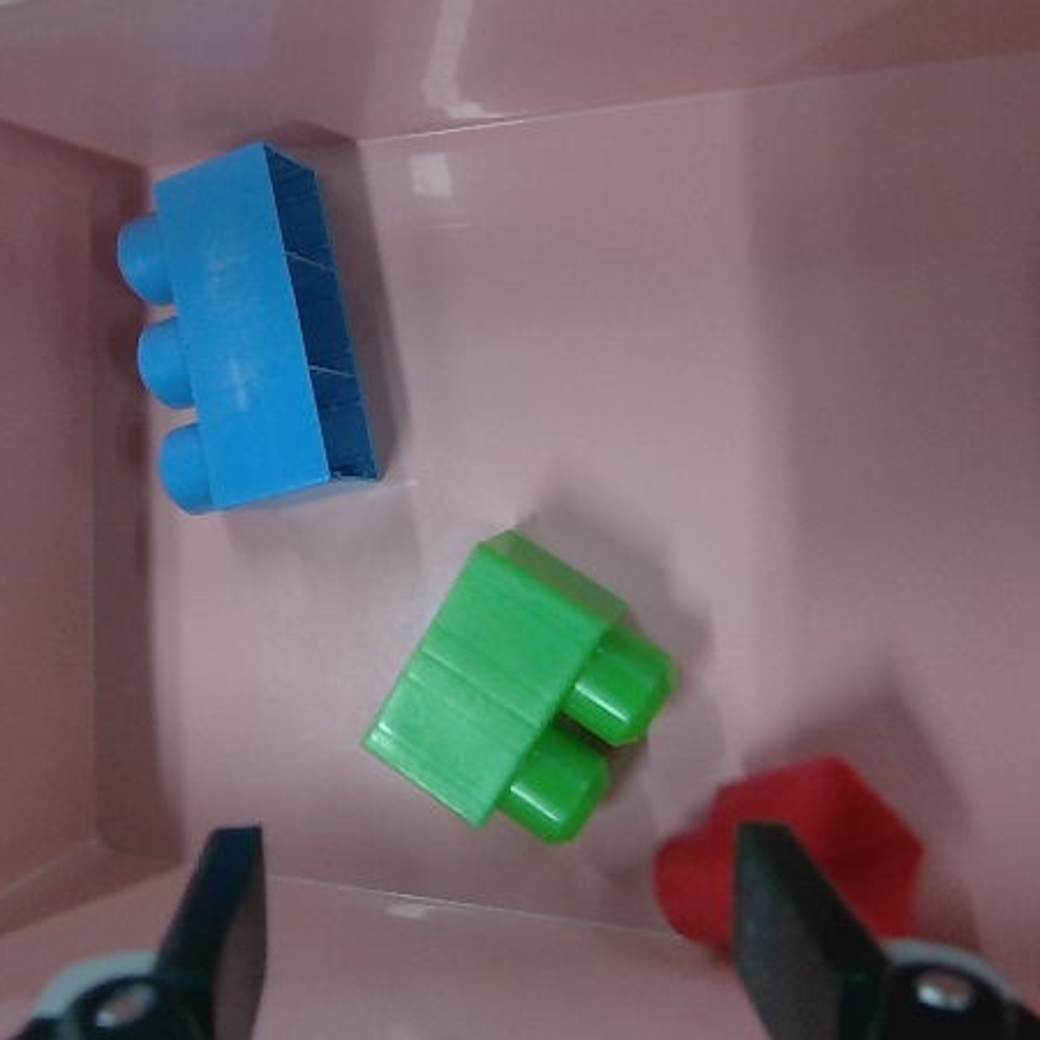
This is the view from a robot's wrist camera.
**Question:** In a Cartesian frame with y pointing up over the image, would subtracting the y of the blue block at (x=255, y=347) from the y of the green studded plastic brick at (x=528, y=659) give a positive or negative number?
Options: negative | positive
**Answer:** negative

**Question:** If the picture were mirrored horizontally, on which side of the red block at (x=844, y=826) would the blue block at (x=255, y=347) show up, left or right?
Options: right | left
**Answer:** right

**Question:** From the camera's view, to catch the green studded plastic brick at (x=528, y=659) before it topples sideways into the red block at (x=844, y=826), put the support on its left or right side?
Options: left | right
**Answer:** right

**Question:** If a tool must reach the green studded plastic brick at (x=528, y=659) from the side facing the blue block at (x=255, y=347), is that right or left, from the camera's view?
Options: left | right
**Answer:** left

